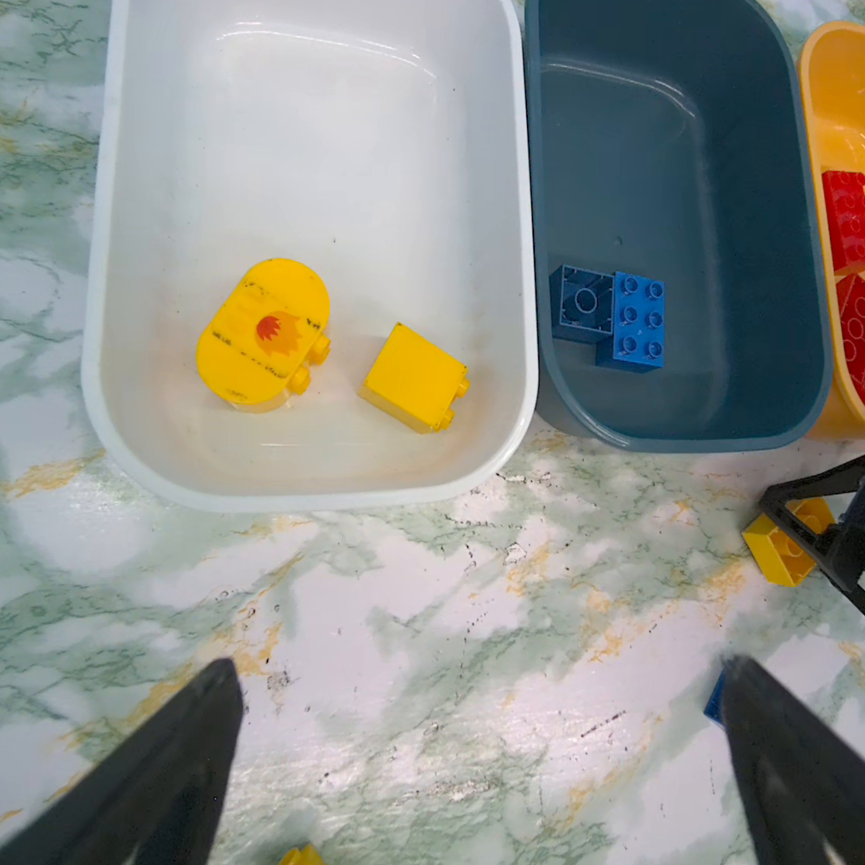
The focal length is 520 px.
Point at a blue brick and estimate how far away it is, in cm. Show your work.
Pixel: (636, 346)
Edges: (628, 369), (645, 278)
Span in the image = sqrt((645 - 628)**2 + (369 - 278)**2) = 93 px
True span ~ 5.1 cm
Distance = focal length * true span / span in the image = 520 * 5.1 / 93 = 28.5 cm
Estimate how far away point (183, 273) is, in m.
0.24
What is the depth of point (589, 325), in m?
0.29
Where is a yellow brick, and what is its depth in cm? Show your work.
Pixel: (418, 377)
Edges: (377, 358), (451, 403)
Span in the image = sqrt((451 - 377)**2 + (403 - 358)**2) = 87 px
True span ~ 3.9 cm
Distance = focal length * true span / span in the image = 520 * 3.9 / 87 = 23.3 cm
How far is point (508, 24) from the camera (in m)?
0.24
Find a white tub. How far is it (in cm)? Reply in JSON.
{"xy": [314, 82], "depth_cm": 27.7}
